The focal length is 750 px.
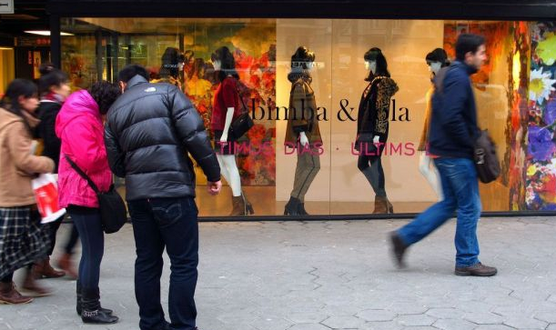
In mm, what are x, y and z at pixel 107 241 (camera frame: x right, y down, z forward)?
(-1755, 788, 7763)

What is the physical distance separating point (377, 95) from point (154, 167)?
15.7 ft

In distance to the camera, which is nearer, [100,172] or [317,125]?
[100,172]

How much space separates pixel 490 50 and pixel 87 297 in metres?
5.79

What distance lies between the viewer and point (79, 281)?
5.27 m

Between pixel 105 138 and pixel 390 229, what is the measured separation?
4397 mm

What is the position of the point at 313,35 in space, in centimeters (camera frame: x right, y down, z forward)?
(41, -149, 861)

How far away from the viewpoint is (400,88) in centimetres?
881

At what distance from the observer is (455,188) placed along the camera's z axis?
610 cm

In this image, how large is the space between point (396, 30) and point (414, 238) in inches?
129

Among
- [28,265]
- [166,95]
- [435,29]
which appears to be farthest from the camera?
[435,29]

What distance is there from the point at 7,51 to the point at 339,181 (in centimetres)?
801

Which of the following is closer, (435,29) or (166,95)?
(166,95)

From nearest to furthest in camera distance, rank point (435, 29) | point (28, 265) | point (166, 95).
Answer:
point (166, 95), point (28, 265), point (435, 29)

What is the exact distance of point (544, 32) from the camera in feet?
28.5

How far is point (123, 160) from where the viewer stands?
4.67 metres

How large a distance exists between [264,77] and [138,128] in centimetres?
441

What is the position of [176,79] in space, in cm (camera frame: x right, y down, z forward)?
(-118, -99, 871)

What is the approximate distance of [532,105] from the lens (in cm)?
885

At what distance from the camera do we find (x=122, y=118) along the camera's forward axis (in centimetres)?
453

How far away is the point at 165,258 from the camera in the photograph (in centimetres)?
710

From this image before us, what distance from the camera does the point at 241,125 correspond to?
28.7ft

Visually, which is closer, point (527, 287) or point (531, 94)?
point (527, 287)
